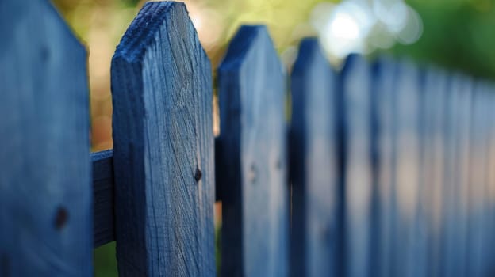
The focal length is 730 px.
what depth is the blue painted wood plank seen at (103, 198) at
Report lengths in m. Approximately 0.664 m
